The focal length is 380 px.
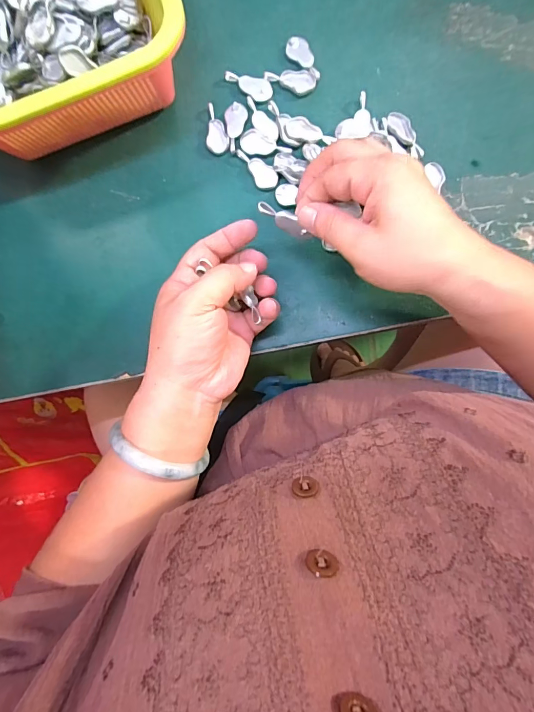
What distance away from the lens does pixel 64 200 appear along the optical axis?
1.068 ft

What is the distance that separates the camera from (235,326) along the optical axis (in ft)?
0.90

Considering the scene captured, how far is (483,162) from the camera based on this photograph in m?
0.30

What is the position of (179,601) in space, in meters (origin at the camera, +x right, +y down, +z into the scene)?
(-0.035, 0.099, 0.154)

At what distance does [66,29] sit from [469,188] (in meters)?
0.32

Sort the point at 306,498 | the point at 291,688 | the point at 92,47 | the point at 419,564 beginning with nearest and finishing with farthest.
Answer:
1. the point at 291,688
2. the point at 419,564
3. the point at 306,498
4. the point at 92,47

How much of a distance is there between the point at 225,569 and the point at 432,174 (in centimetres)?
30.2

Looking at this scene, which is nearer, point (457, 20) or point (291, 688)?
point (291, 688)

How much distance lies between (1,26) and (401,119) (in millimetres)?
308

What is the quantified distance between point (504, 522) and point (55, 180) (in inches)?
15.53

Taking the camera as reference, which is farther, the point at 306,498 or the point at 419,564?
the point at 306,498

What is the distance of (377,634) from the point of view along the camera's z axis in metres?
0.13

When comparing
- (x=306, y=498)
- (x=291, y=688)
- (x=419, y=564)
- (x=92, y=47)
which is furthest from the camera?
(x=92, y=47)

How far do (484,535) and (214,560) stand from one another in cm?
10.7

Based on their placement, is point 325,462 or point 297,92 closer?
point 325,462

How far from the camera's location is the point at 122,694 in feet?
0.45

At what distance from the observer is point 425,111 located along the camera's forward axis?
0.991 feet

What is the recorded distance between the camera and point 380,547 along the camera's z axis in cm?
15.5

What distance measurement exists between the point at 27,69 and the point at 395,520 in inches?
15.08

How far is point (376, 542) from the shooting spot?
0.16 meters

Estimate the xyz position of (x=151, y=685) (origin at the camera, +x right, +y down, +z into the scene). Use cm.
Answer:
(-4.1, 11.6, 13.5)

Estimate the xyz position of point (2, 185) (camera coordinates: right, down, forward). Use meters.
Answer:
(-0.232, -0.149, 0.335)

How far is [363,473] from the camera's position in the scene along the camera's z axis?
0.18m
